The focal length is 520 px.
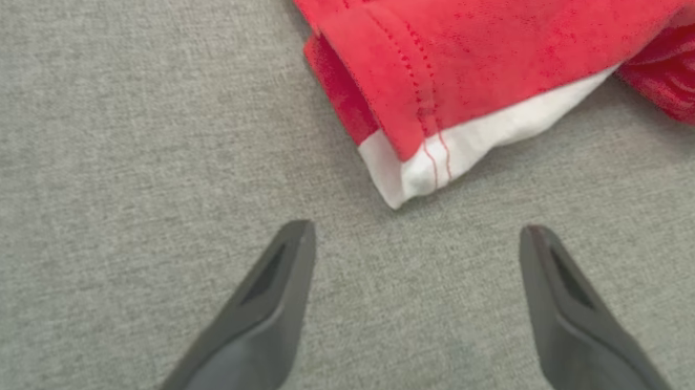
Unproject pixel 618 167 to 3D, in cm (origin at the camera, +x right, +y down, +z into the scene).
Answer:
(9.5, -1.0, 17.1)

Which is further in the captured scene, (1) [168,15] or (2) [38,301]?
(1) [168,15]

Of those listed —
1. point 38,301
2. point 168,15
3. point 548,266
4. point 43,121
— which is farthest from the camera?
point 168,15

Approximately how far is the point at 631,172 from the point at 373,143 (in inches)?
3.87

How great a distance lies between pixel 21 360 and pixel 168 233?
4.0 cm

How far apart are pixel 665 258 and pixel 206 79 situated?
15.6 centimetres

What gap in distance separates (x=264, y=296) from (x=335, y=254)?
5.3 cm

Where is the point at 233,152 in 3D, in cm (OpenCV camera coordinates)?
(-3.0, -1.1, 14.3)

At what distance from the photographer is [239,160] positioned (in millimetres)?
142

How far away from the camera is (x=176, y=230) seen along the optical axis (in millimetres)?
130

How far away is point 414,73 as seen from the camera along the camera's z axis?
125 mm

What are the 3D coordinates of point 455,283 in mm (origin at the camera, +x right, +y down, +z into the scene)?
(30, 25, 139)

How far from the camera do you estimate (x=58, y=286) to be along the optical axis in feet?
0.392

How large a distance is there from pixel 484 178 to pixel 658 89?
7.7 cm

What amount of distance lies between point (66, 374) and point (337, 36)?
9.7 cm

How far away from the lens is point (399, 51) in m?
0.124

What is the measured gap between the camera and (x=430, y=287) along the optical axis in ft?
0.450

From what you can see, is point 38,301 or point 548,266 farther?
point 38,301

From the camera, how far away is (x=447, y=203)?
0.149 m

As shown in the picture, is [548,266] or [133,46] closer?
[548,266]

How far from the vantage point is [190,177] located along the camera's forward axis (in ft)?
0.450

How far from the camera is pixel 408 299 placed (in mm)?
135

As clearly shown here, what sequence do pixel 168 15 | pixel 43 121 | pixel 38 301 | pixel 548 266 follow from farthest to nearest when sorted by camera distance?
pixel 168 15 → pixel 43 121 → pixel 38 301 → pixel 548 266
